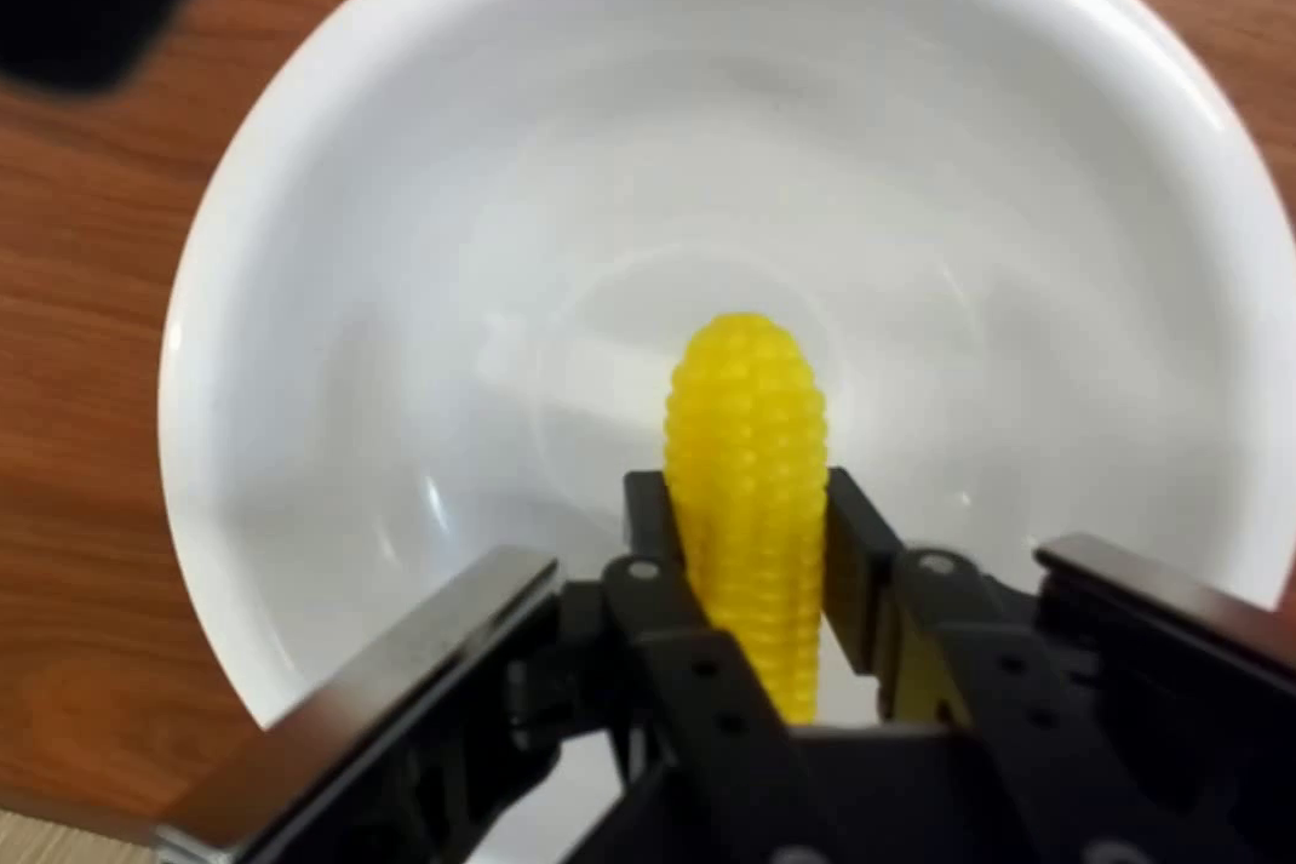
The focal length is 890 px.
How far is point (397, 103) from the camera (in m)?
0.168
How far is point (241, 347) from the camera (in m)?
0.173
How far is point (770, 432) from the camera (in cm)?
15.5
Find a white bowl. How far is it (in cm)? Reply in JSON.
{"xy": [498, 235], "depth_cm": 22.0}
